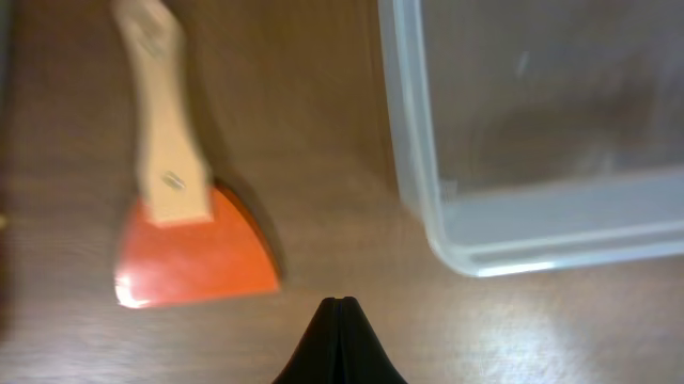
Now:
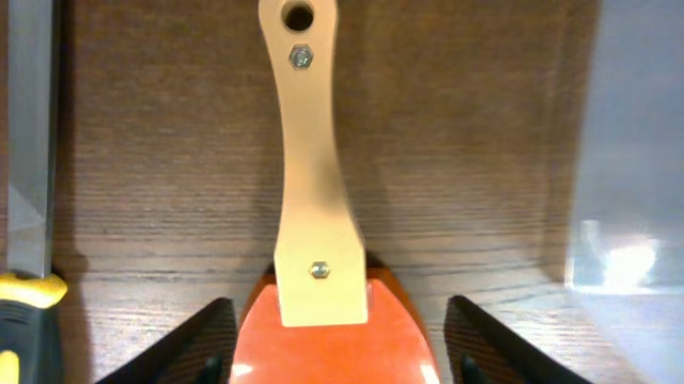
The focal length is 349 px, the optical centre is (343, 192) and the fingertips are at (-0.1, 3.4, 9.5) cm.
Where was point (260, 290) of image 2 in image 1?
[134, 202]
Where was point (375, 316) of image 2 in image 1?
[220, 219]
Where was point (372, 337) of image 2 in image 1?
[219, 234]
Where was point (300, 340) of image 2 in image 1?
[167, 236]
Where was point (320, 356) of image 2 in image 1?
[182, 248]
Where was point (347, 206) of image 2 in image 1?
[191, 139]
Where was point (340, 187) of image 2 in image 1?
[186, 126]
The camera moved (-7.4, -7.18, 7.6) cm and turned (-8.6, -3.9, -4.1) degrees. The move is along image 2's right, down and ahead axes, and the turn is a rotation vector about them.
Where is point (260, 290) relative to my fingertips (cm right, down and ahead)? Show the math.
Match in image 1: (134, 202)
Lens distortion: small
With the camera's turn undone = (134, 202) rotated by (8.6, 3.9, 4.1) degrees = (165, 136)
Shift in y = 136 − 290 = -154 px
Pixels from centre = 136 − 192 = -56 px
Depth = (focal length × move down − pixels from centre × move ahead) / shift = (349 × (-7.18) − (-56) × 7.6) / (-154) = (-2505.82 − (-425.6)) / (-154) = -2080.22 / (-154) = 13.5 cm
Right of the camera = (x − centre x) × depth / focal length = (260 − 343) × 13.5 / 349 = -3.2 cm
Down from the camera = (y − centre y) × depth / focal length = (290 − 192) × 13.5 / 349 = 3.8 cm
From the fingertips = (right, down, depth) − fingertips = (-3.2, 3.8, 13.5) − (-0.1, 3.4, 9.5) = (-3.1, 0.4, 4.0) cm
If I closed now, would that point be between the fingertips? no
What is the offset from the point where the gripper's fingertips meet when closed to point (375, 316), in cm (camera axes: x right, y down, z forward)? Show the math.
Match in image 1: (220, 219)
Lens distortion: small
With the camera's turn undone = (220, 219) rotated by (8.6, 3.9, 4.1) degrees = (246, 159)
Shift in y = 159 − 316 = -157 px
Pixels from centre = 159 − 192 = -33 px
Depth = (focal length × move down − pixels from centre × move ahead) / shift = (349 × (-7.18) − (-33) × 7.6) / (-157) = (-2505.82 − (-250.8)) / (-157) = -2255.02 / (-157) = 14.4 cm
Right of the camera = (x − centre x) × depth / focal length = (375 − 343) × 14.4 / 349 = 1.3 cm
Down from the camera = (y − centre y) × depth / focal length = (316 − 192) × 14.4 / 349 = 5.1 cm
From the fingertips = (right, down, depth) − fingertips = (1.3, 5.1, 14.4) − (-0.1, 3.4, 9.5) = (1.4, 1.7, 4.9) cm
If I closed now, would that point be between the fingertips? no
